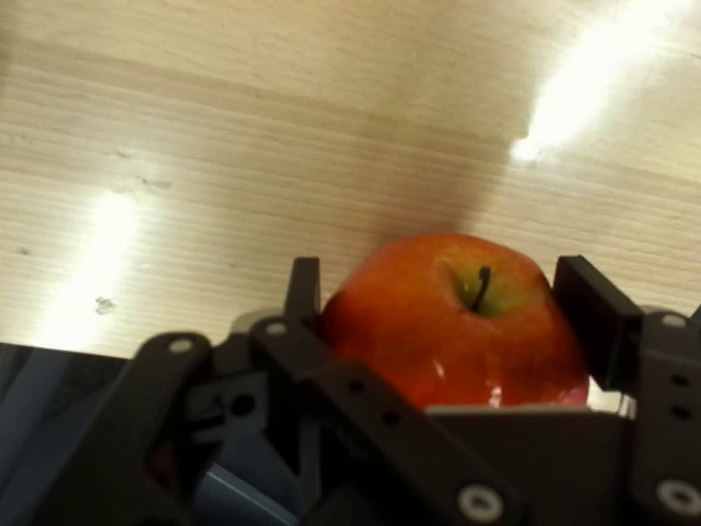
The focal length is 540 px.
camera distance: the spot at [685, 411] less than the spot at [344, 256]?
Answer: yes
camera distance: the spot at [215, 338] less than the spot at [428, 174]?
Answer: no
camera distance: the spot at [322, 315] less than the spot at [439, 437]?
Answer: no
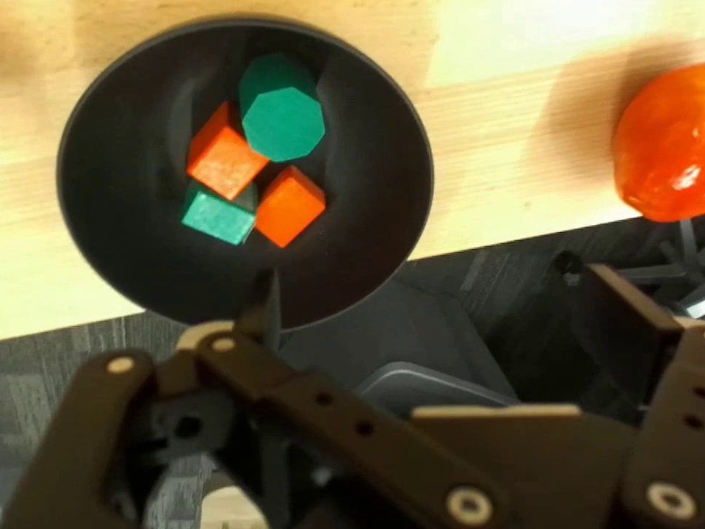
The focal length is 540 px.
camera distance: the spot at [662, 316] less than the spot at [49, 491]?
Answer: no
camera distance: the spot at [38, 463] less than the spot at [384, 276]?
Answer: yes
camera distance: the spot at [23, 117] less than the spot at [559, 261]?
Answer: yes
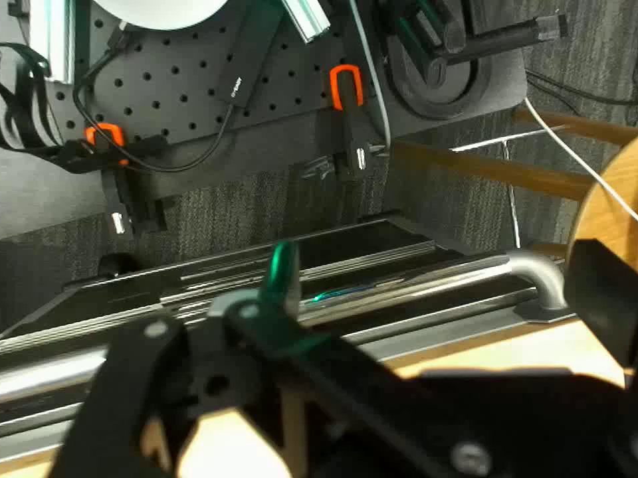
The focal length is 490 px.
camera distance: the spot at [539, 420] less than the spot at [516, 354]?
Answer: yes
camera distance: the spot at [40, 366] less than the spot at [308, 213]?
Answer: yes
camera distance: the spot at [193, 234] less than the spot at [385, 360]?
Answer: no
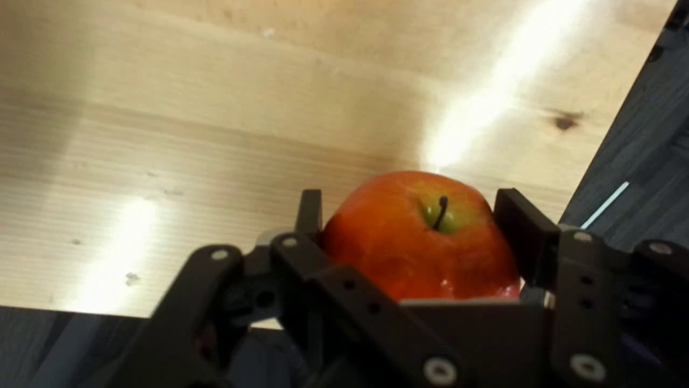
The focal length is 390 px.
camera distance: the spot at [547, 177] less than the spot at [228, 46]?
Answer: no
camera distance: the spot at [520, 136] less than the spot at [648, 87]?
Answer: yes
